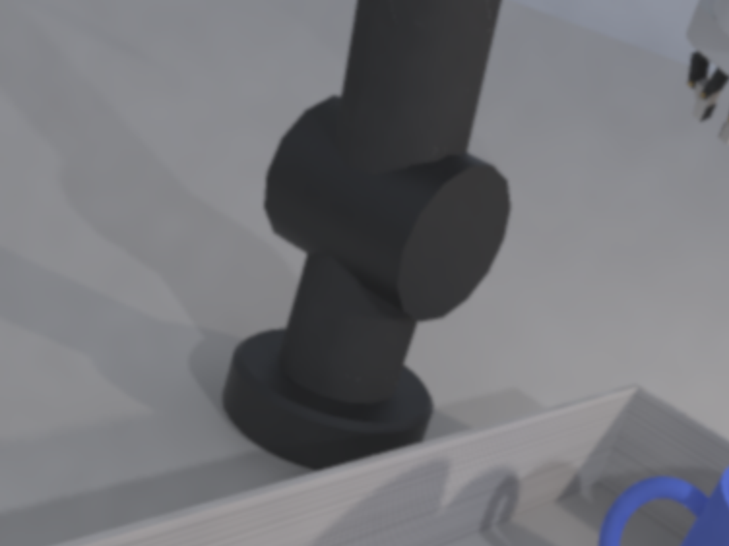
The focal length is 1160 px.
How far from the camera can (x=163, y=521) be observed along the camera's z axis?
1.396 ft

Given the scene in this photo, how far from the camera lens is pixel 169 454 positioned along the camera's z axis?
61.6 centimetres

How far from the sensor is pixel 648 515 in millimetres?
686

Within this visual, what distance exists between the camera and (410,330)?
653mm

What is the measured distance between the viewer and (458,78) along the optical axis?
58.3cm

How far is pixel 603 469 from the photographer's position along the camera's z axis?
706mm

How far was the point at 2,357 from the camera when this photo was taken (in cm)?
66.4
